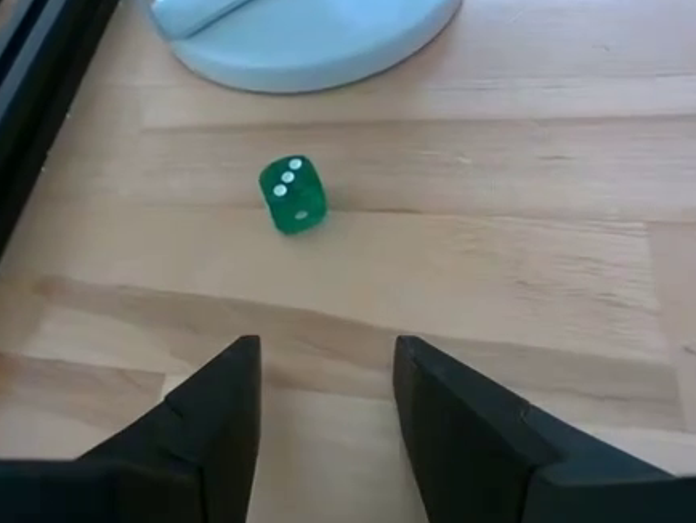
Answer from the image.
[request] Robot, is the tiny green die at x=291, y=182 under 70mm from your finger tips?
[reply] Yep.
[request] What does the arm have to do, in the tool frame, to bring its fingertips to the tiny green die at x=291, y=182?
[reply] 7mm left, 33mm up, 25mm forward.
